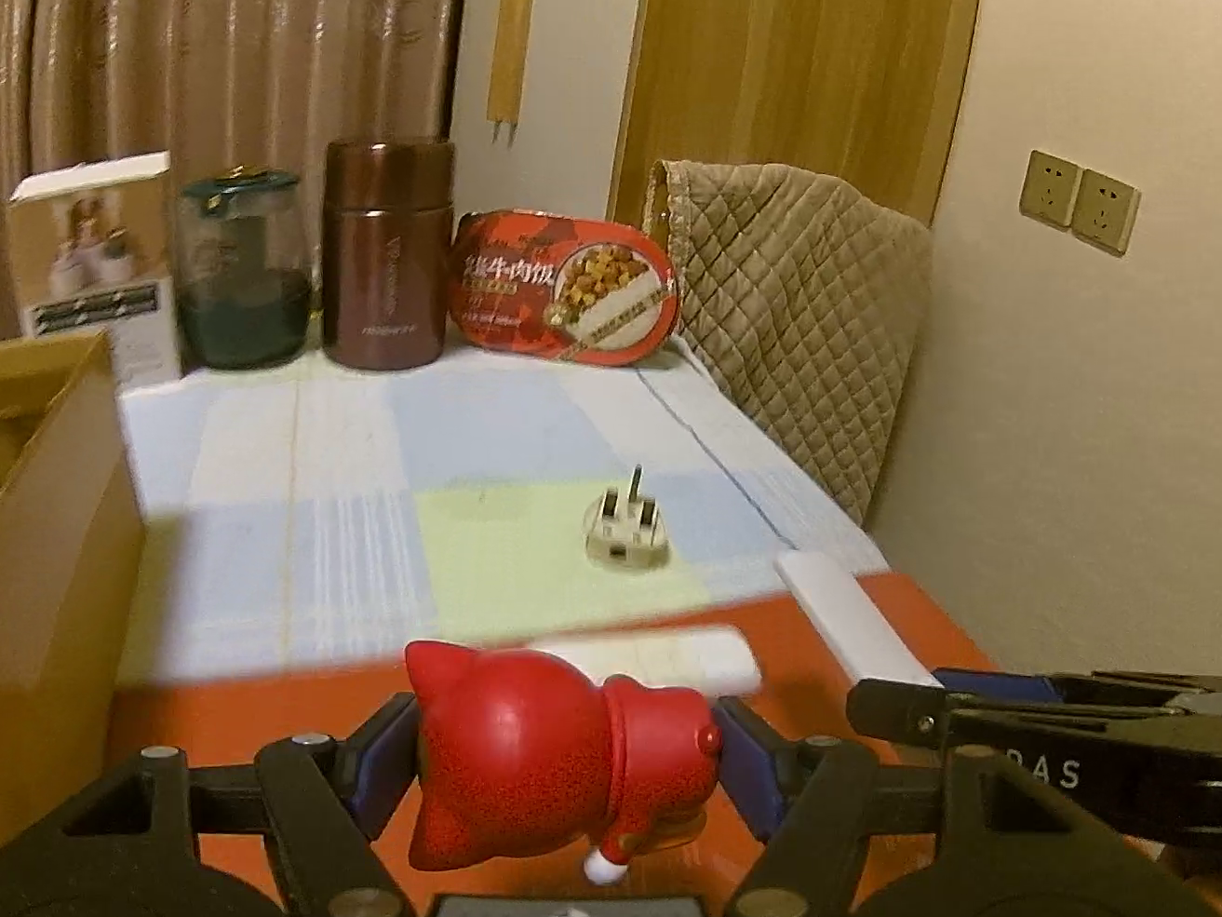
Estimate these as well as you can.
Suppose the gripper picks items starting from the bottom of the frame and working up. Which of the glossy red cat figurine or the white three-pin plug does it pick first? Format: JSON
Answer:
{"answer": "the glossy red cat figurine"}
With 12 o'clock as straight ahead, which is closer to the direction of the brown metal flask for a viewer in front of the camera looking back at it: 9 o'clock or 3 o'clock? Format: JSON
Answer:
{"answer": "3 o'clock"}
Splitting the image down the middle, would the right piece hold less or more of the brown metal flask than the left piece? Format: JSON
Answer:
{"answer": "less"}
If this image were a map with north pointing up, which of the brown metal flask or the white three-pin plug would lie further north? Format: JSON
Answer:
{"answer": "the brown metal flask"}
